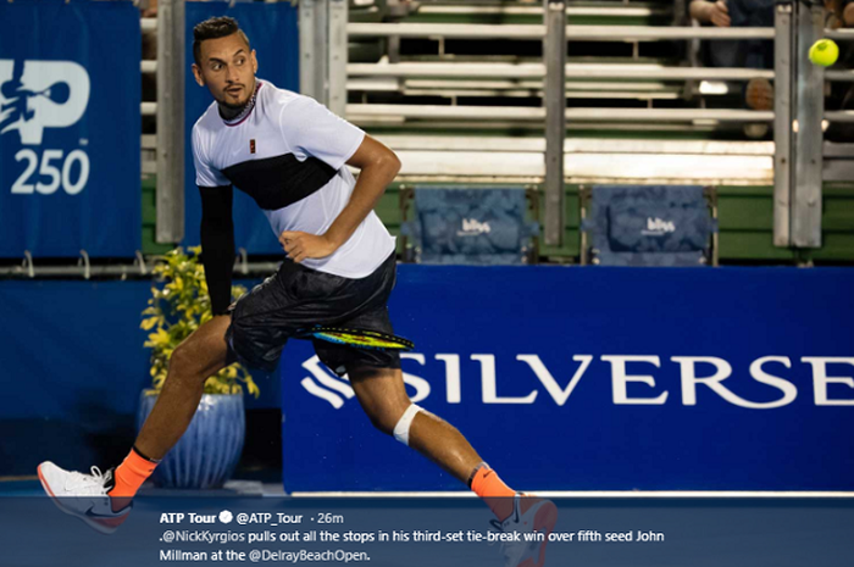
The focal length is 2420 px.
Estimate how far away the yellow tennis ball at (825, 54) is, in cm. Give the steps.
Endpoints: (808, 52), (839, 52)
Actual span ≈ 22.1 cm
Apparent span = 839 - 808 = 31 px
Depth = focal length * actual span / apparent span = 2420 * 22.1 / 31 = 1725.2 cm
